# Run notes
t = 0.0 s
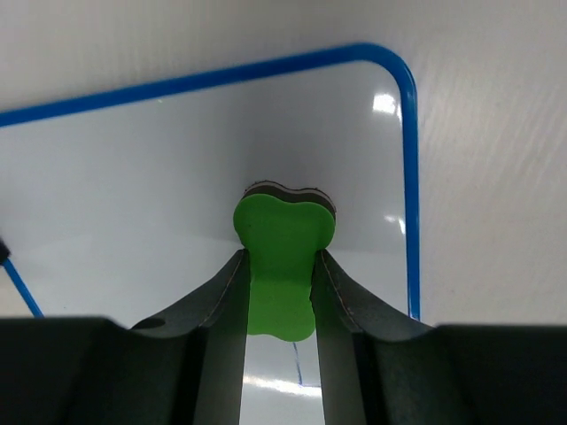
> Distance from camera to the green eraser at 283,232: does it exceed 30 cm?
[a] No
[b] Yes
a
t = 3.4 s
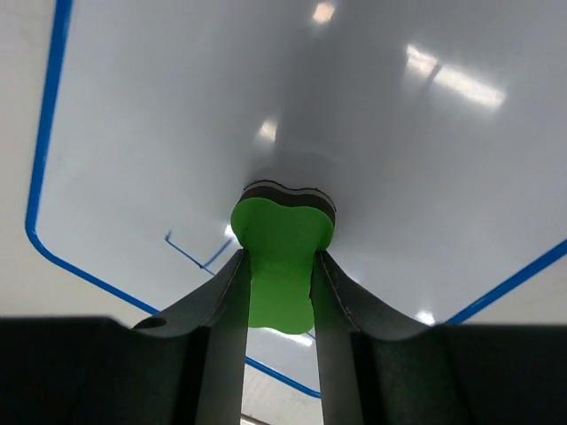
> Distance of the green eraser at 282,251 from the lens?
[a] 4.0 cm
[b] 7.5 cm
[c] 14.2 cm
c
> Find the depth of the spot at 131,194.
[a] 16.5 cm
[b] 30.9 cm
a
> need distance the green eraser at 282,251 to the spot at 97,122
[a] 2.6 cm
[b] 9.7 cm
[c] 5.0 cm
b
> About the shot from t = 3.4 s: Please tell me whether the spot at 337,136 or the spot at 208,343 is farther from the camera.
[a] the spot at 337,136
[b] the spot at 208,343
a
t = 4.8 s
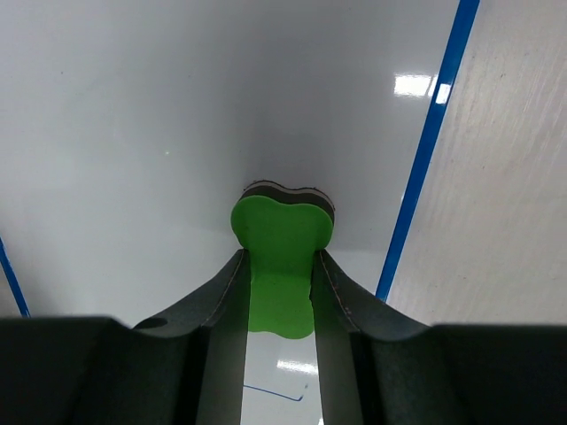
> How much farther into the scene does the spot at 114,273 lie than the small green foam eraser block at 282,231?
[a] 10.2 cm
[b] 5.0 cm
b
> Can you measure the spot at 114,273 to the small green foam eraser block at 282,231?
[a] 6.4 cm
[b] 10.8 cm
b
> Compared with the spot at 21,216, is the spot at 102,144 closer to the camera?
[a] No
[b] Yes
b
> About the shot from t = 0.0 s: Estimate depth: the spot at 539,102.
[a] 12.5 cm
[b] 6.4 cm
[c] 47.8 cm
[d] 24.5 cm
a
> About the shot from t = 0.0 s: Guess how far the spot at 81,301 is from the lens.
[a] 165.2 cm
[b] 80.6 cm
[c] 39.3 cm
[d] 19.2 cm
d
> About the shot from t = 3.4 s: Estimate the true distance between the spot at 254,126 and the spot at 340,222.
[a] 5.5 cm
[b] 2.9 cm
a
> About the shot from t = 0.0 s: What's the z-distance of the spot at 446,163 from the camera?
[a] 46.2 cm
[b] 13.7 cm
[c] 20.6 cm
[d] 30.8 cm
b
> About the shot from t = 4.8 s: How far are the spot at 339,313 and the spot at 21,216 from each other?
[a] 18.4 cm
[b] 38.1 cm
a
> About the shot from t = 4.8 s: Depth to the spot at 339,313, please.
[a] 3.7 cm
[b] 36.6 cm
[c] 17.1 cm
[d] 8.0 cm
d
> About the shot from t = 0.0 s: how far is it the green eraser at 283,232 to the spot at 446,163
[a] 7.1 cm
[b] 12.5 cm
a
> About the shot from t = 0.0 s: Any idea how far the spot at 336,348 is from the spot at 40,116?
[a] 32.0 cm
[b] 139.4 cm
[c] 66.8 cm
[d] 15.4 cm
d
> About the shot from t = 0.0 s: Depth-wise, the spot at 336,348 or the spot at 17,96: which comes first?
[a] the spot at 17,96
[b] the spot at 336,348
b
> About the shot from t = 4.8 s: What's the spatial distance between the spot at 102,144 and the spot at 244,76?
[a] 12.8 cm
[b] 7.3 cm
b
